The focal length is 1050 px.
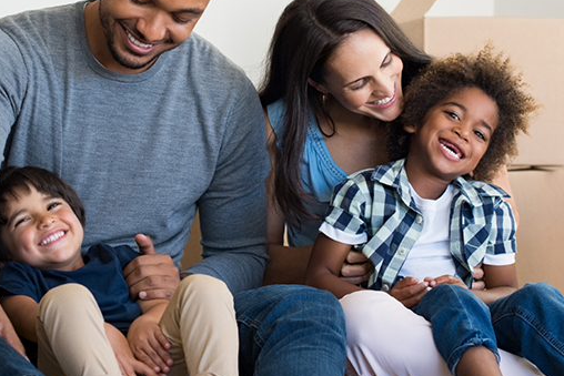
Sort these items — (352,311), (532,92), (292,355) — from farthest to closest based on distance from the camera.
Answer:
1. (532,92)
2. (352,311)
3. (292,355)

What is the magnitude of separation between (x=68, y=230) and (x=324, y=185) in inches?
18.6

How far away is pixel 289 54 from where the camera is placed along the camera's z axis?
1.67 meters

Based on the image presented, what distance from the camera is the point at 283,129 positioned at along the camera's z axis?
1661 millimetres

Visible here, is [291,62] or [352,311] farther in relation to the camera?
[291,62]

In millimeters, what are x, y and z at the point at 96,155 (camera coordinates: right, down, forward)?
(-254, -44, 1429)

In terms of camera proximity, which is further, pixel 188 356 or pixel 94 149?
pixel 94 149

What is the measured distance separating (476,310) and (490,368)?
9 cm

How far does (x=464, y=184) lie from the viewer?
1.59 m

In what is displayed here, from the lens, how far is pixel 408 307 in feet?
4.76

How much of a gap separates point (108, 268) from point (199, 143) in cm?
25

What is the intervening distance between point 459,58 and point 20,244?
2.40 ft

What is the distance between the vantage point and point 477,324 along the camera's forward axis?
52.6 inches

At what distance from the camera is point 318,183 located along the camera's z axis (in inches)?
65.7

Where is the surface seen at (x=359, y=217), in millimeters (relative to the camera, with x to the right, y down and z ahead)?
(112, 43, 1539)

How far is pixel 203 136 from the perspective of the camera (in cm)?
149

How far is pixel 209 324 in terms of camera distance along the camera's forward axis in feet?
3.89

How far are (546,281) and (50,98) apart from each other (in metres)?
1.09

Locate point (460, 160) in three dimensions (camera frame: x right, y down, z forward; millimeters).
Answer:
(261, -41, 1551)

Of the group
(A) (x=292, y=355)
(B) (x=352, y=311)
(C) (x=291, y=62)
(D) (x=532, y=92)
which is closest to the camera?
(A) (x=292, y=355)

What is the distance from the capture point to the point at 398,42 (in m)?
1.69

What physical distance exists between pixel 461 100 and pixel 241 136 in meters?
0.34
